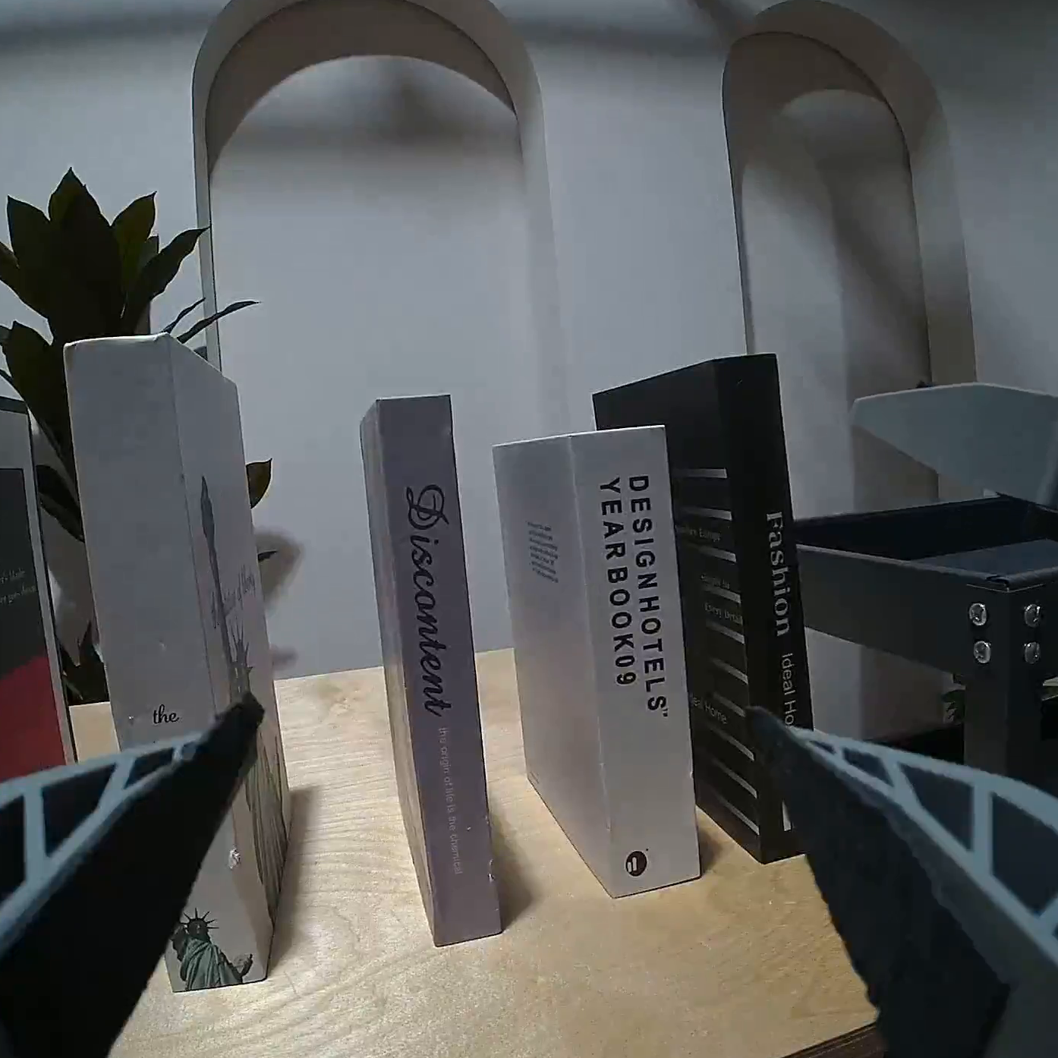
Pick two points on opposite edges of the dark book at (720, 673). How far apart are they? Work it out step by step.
Actual span ≈ 25.1 cm
Opposite edges: (683, 369), (742, 845)
Span in pixels = √((742 − 683)² + (845 − 369)²) = 480 px
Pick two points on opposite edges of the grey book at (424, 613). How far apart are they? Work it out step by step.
Actual span ≈ 23.8 cm
Opposite edges: (403, 398), (456, 941)
Span in pixels = √((456 − 403)² + (941 − 398)²) = 546 px
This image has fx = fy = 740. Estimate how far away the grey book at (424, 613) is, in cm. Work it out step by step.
Depth = focal length × actual span / span in pixels = 740 × 23.8 / 546 = 32.3 cm
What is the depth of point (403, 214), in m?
1.80
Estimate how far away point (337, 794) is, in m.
0.48
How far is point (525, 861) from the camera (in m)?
0.38
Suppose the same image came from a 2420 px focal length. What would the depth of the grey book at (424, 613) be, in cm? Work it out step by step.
Depth = focal length × actual span / span in pixels = 2420 × 23.8 / 546 = 105.5 cm
